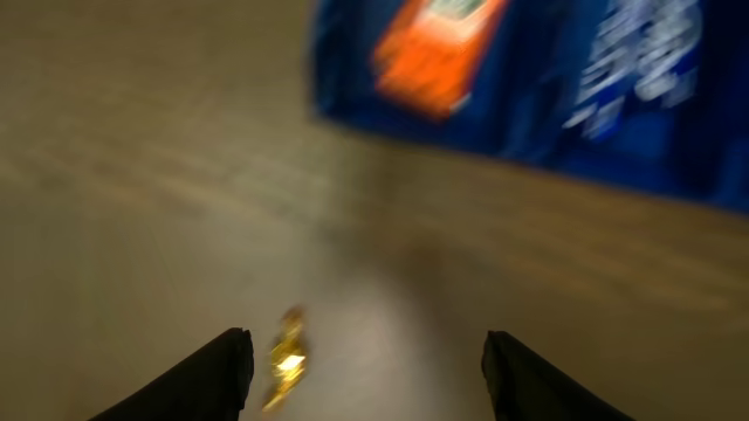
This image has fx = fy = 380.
The left/right displacement of the gold foil-wrapped candy at [289, 352] relative to the tool tip is 50 mm left.
Measured along the approach axis, the fingertips are short of the gold foil-wrapped candy at [289, 352] by 83 mm.
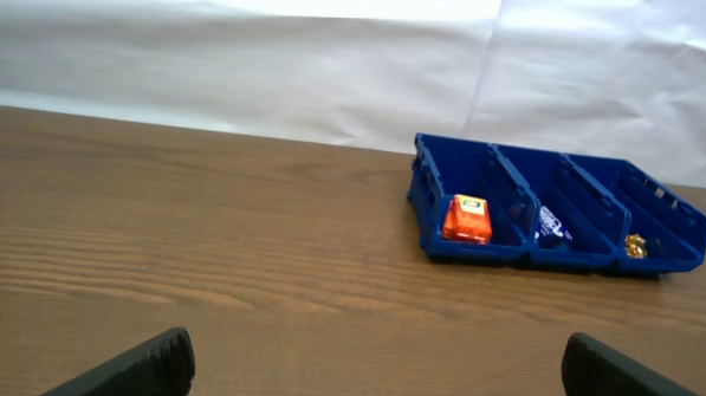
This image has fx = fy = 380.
The left/right displacement of the orange candy at [466, 222] relative to the tool tip is 79 mm right.
Measured along the approach axis, the fingertips are short of the blue plastic three-compartment tray at [608, 201] by 303 mm.
